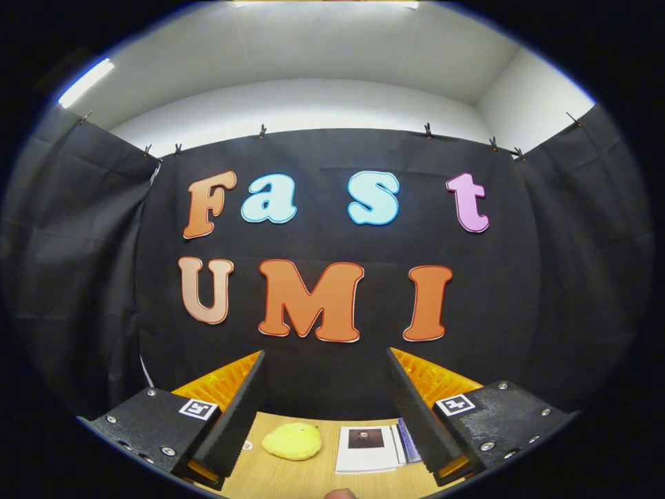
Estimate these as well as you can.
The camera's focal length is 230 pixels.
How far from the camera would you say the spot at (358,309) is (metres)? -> around 0.745 m
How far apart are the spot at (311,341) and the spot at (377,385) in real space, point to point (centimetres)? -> around 31.6 cm
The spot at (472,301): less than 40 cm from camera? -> no
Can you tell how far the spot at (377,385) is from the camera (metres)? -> around 0.673 m
